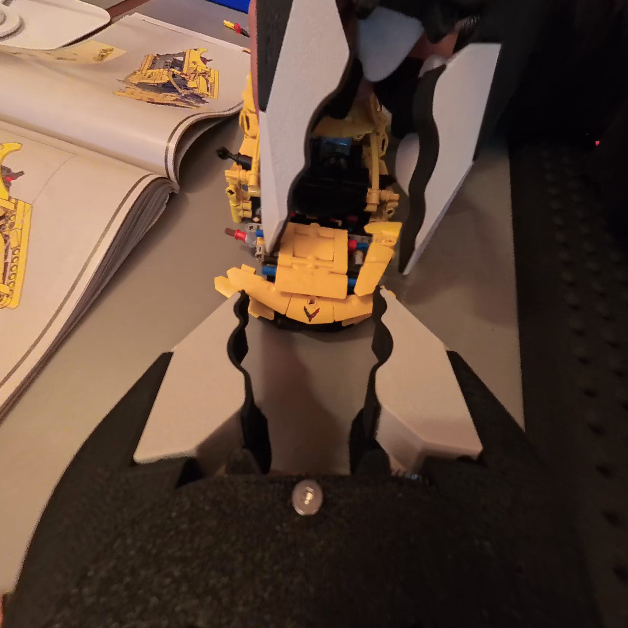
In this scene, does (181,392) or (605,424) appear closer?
(181,392)

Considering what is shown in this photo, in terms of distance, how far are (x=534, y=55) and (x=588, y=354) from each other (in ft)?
0.841

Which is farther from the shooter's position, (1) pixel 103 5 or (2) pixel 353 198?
(1) pixel 103 5

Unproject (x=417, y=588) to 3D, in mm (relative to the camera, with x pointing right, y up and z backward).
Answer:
(16, -41, -40)

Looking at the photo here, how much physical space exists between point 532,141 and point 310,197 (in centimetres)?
30.0

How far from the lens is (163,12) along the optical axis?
339mm

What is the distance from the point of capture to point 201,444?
62 millimetres

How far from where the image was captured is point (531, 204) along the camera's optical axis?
250mm

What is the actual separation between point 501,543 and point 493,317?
0.636ft

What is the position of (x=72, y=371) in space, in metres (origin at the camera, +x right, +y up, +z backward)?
(-0.132, -0.032, -0.145)

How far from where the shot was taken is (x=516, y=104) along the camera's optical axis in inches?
10.38

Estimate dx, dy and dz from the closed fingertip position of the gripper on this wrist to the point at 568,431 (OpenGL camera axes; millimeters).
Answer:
(149, -83, -1)

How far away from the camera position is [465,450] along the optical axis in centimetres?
6.2

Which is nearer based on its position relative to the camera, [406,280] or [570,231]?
[406,280]

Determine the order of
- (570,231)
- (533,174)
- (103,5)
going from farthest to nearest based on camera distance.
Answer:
(103,5), (533,174), (570,231)

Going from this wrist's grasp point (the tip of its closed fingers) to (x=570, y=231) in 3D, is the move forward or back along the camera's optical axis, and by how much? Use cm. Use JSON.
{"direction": "forward", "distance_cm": 7.6}

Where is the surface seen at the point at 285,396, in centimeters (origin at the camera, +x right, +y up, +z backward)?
(-1.7, -4.9, -15.5)

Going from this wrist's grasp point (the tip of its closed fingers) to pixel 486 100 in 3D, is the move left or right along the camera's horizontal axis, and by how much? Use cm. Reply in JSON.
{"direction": "right", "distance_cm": 7.4}

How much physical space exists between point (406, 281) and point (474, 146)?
9.9 centimetres

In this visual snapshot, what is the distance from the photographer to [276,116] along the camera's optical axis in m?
0.108

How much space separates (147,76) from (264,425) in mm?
354

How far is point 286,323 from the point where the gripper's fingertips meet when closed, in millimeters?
29

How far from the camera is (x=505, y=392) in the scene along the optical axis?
0.580 feet

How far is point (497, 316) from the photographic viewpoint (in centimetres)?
20.3

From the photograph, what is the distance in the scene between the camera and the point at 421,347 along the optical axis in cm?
9.1

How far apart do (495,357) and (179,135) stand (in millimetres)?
278

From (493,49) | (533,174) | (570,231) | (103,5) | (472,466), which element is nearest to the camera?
(472,466)
